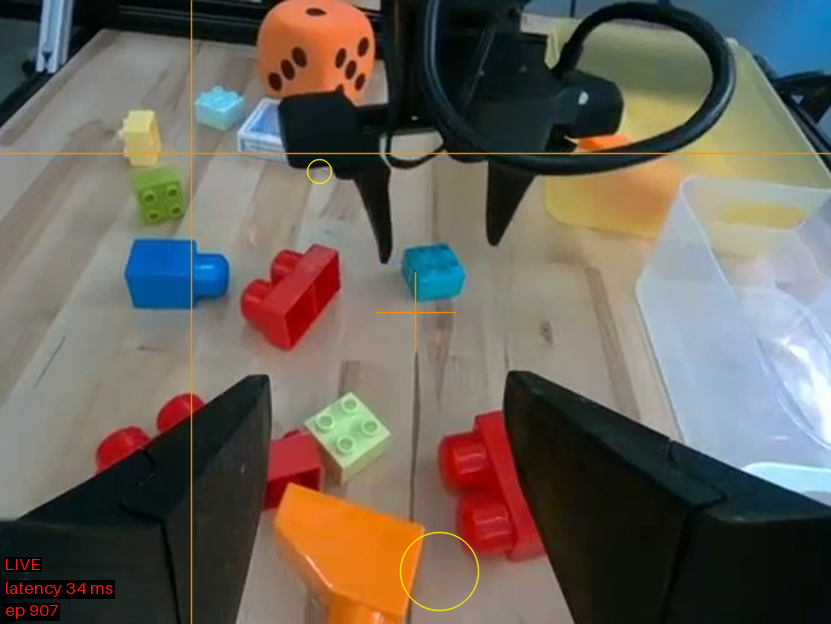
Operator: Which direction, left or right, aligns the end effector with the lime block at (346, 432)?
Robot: left
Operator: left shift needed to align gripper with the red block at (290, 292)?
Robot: yes
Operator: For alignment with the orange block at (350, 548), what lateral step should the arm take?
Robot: left: 0.009 m
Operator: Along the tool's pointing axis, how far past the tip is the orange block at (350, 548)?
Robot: 0.087 m
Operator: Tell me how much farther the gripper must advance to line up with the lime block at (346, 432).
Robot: 0.146 m
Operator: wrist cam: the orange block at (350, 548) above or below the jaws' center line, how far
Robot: down: 0.118 m
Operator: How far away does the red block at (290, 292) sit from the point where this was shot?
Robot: 0.328 m
